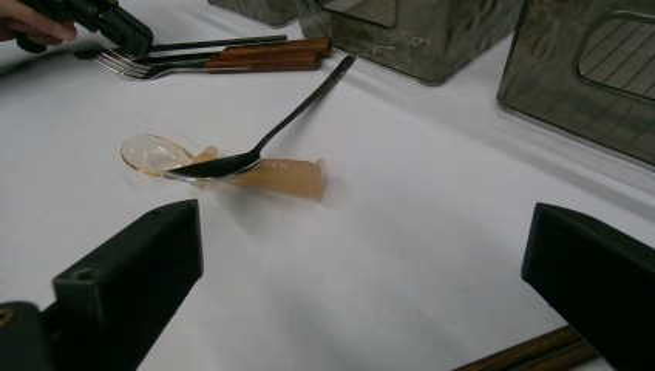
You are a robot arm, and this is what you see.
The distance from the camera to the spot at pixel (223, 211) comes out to 0.18m.
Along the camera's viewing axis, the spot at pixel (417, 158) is 0.19m out.
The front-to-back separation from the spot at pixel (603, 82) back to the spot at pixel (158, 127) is 0.09m.
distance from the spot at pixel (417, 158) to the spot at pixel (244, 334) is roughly 0.12m
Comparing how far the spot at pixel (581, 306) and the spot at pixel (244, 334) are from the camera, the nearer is the spot at pixel (581, 306).
